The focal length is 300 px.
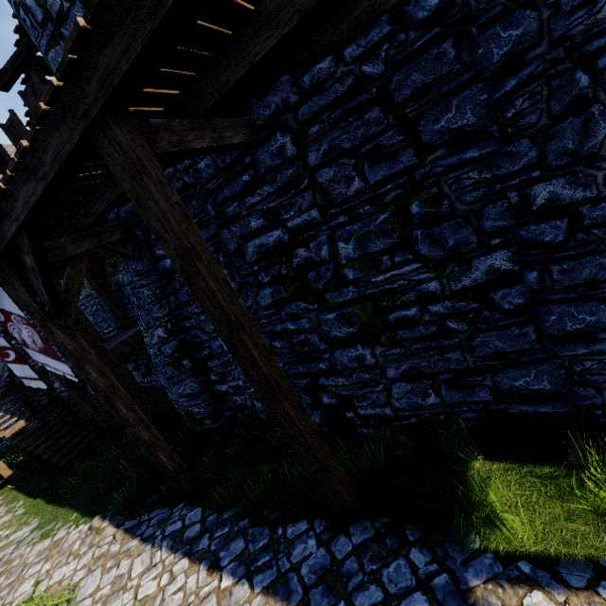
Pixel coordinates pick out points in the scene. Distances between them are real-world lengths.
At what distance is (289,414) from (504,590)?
8.68 feet

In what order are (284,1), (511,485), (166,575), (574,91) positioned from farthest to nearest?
(166,575), (511,485), (574,91), (284,1)

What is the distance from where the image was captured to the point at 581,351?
3.54 metres

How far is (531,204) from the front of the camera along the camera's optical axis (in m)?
3.39

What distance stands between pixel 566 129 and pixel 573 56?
623 millimetres

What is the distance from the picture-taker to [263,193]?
4.89 metres

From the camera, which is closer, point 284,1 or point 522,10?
point 284,1

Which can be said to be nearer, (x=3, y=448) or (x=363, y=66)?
(x=363, y=66)

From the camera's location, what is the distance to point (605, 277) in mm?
3201

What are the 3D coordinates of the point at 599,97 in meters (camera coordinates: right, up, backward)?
(2.79, 1.94, -2.85)

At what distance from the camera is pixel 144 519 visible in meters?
6.31

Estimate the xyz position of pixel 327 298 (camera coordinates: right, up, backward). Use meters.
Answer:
(0.39, 0.07, -4.95)

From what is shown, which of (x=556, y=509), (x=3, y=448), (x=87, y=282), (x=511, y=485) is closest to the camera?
(x=556, y=509)

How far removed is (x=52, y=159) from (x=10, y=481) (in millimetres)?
14717

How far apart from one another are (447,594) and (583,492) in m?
1.84

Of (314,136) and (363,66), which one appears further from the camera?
(314,136)

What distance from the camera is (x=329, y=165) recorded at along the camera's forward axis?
4.29 metres

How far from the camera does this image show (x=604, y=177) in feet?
9.84

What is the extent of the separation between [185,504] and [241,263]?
197 inches

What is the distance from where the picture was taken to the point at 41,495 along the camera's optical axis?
9.59 metres

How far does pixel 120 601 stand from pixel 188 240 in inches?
230

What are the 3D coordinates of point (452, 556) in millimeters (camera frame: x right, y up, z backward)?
(1646, -2795, -3344)

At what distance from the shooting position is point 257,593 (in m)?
3.96
